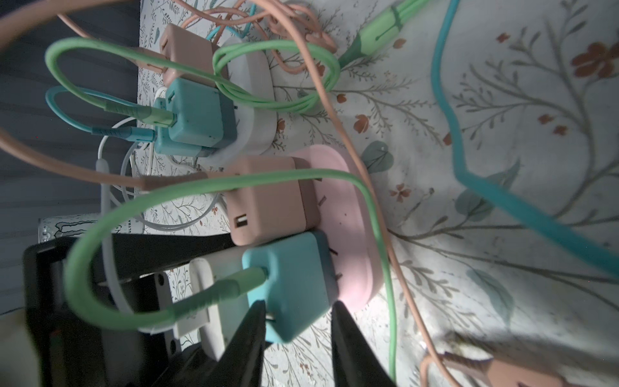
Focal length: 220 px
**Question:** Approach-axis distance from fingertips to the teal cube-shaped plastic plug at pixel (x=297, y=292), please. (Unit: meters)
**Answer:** 0.007 m

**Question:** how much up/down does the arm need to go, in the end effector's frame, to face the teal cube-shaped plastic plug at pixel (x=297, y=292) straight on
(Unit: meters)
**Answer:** 0.004 m up

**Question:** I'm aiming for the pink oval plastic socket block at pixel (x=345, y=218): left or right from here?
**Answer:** Right

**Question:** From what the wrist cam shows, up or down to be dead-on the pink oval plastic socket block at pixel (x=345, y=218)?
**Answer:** Up

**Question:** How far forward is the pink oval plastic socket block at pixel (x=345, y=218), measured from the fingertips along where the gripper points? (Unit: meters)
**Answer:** 0.039 m

